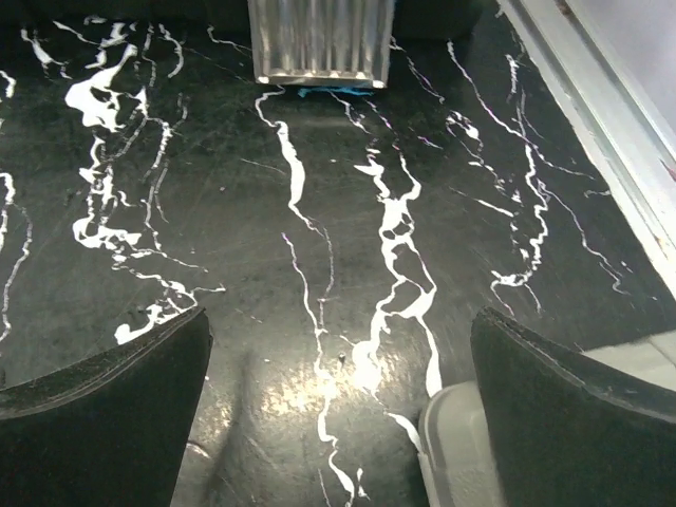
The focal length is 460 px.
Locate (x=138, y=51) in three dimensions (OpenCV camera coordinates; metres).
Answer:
(-0.111, -0.112, 0.255)

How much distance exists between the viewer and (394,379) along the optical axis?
0.612 ft

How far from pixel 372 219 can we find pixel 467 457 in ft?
0.379

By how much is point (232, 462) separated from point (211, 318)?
5.8cm

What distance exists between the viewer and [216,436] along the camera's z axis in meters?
0.176

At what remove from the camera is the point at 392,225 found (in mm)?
216

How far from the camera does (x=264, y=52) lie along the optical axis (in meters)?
0.223

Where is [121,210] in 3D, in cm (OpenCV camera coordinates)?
(-10.1, -2.0, 21.5)

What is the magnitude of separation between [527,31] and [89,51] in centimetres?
26.1

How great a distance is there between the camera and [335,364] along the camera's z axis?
0.189 meters

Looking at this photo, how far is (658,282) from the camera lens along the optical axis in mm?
206

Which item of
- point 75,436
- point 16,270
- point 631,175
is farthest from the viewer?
point 631,175

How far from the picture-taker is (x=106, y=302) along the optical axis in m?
0.197

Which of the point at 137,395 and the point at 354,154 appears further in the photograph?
the point at 354,154

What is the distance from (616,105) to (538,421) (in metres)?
0.239

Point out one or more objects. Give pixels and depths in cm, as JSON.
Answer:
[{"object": "grey lid", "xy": [456, 445], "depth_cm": 13.5}]

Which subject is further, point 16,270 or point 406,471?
point 16,270

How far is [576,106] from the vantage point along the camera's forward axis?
252 mm
